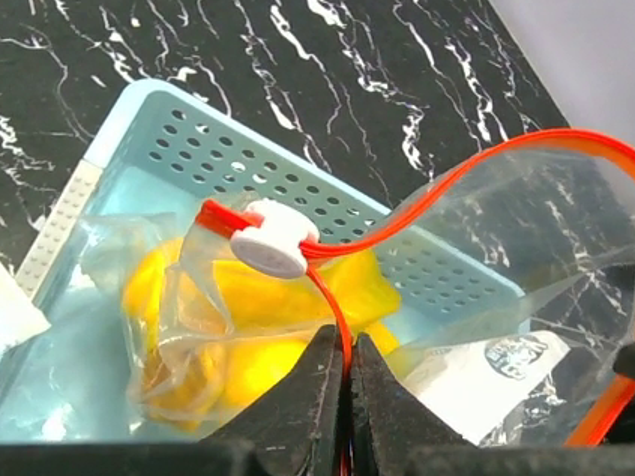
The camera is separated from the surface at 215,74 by 448 millimeters.
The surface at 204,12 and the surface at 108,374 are 282 millimeters apart.
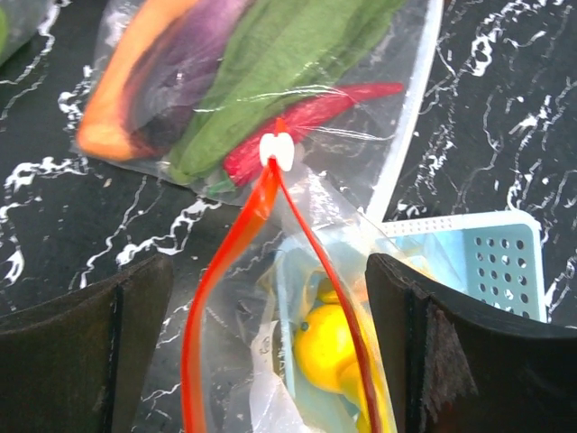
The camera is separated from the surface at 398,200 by 346 millimeters.
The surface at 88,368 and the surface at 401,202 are 312 millimeters apart.
